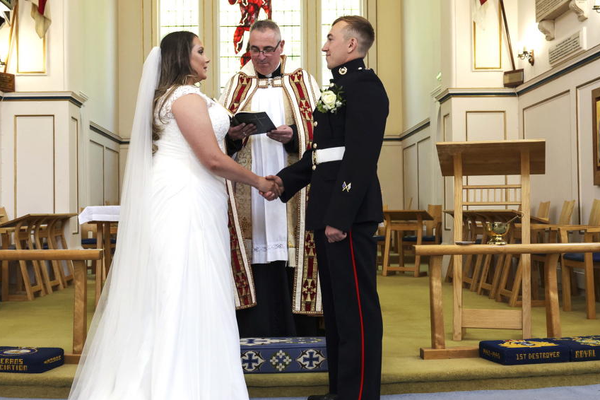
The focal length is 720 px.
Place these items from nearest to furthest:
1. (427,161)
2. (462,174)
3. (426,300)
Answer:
(462,174)
(426,300)
(427,161)

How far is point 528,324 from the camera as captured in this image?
417cm

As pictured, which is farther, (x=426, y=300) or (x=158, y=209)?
(x=426, y=300)

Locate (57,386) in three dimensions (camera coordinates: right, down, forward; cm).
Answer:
(-117, 90, 344)

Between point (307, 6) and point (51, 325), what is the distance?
29.6 ft

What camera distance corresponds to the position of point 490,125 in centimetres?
869

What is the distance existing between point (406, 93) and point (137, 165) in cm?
982

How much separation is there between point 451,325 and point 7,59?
6227mm

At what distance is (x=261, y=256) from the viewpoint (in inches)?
154

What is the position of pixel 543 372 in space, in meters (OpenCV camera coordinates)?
(1.20, 0.85, 3.62)

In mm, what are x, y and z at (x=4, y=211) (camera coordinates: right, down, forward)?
(-3318, 130, 7991)

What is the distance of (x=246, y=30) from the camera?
12605 millimetres

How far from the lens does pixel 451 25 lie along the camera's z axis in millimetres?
8776

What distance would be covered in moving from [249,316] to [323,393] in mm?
682

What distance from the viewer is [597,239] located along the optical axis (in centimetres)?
618

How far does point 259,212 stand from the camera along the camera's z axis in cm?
394

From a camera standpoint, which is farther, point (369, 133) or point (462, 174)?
point (462, 174)

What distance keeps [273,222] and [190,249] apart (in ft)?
3.40

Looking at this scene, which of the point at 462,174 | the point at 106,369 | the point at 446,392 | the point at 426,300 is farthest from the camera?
the point at 426,300

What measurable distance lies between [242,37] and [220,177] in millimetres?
9764

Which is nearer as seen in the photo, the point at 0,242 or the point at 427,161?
the point at 0,242

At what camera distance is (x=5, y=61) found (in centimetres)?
848

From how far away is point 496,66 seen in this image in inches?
345
